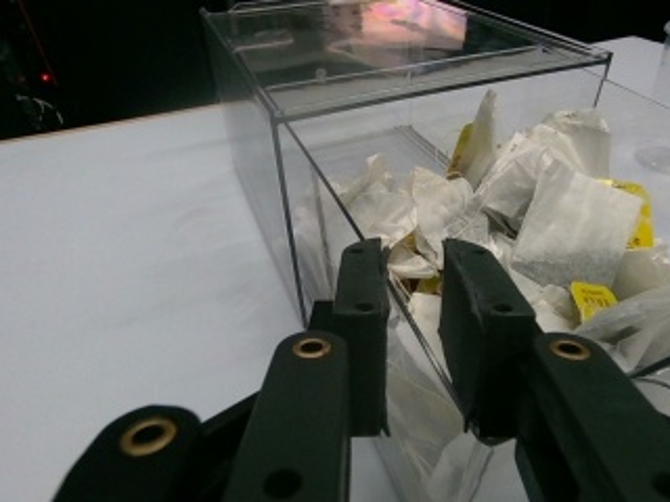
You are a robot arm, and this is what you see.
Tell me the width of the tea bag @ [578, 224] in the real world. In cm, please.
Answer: 4.1 centimetres.
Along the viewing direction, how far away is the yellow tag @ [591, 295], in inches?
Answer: 6.5 inches.
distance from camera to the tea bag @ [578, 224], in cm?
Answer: 17.7 centimetres.
